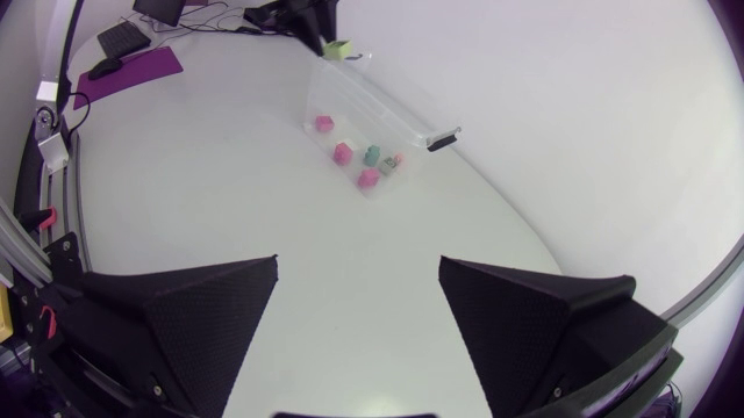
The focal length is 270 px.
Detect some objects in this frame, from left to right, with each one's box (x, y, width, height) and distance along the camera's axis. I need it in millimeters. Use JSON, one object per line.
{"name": "clear plastic bin", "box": [305, 56, 155, 140], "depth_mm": 394}
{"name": "pink block", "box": [315, 115, 20, 17], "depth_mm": 488}
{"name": "pink block", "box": [334, 143, 19, 23], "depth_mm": 488}
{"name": "pink block", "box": [358, 168, 22, 20], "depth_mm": 461}
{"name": "teal block", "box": [364, 145, 16, 22], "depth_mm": 434}

